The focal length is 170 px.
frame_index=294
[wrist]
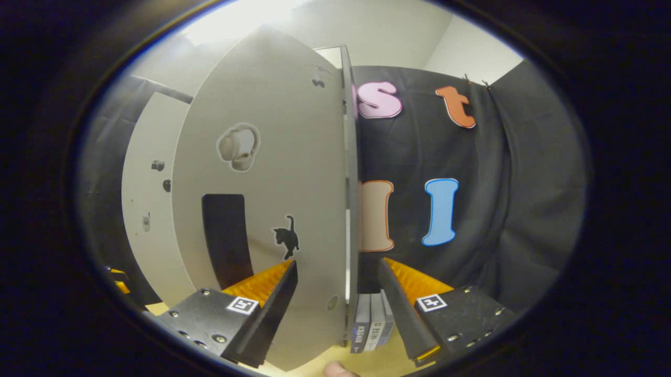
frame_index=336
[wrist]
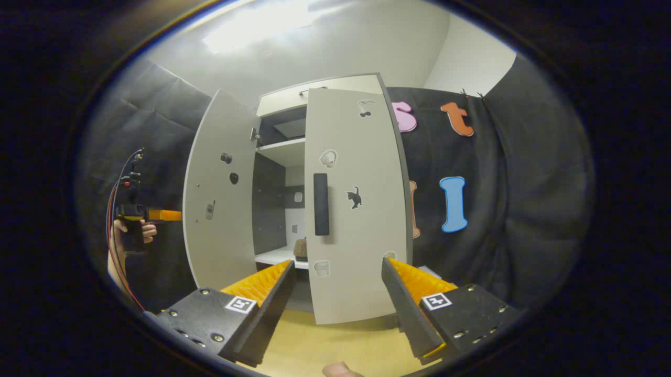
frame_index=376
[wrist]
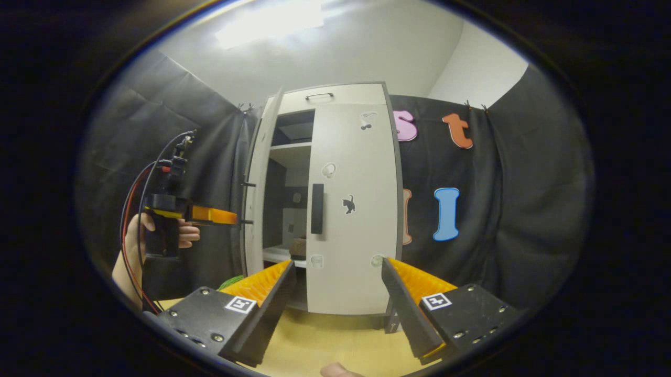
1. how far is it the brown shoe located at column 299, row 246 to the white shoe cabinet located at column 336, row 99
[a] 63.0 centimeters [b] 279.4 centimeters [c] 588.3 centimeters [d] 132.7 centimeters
[a] 63.0 centimeters
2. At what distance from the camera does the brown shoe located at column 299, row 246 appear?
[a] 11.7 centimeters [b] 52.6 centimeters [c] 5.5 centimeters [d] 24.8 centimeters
[b] 52.6 centimeters
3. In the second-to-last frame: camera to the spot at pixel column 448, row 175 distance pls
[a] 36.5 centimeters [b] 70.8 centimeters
[b] 70.8 centimeters
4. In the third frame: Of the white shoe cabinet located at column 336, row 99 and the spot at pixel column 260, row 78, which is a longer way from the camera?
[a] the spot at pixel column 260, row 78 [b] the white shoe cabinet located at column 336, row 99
[a] the spot at pixel column 260, row 78
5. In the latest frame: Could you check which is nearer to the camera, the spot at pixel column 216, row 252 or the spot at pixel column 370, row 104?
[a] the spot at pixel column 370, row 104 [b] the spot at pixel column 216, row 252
[a] the spot at pixel column 370, row 104
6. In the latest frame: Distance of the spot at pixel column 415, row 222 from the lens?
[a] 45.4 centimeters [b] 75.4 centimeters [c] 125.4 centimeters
[b] 75.4 centimeters
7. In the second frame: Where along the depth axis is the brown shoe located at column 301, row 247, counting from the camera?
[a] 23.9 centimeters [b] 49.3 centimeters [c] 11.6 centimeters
[b] 49.3 centimeters
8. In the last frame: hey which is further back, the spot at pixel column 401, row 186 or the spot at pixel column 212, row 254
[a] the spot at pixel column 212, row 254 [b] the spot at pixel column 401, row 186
[a] the spot at pixel column 212, row 254
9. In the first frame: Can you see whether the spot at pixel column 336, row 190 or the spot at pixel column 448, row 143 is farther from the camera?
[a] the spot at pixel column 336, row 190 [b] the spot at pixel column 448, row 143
[b] the spot at pixel column 448, row 143
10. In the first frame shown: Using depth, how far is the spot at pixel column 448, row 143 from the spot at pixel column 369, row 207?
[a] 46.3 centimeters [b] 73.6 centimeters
[a] 46.3 centimeters
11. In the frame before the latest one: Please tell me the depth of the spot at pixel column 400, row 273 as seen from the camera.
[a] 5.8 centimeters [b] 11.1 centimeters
[b] 11.1 centimeters
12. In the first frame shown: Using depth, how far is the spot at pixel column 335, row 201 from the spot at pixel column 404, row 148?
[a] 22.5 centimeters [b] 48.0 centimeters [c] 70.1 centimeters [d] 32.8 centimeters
[b] 48.0 centimeters
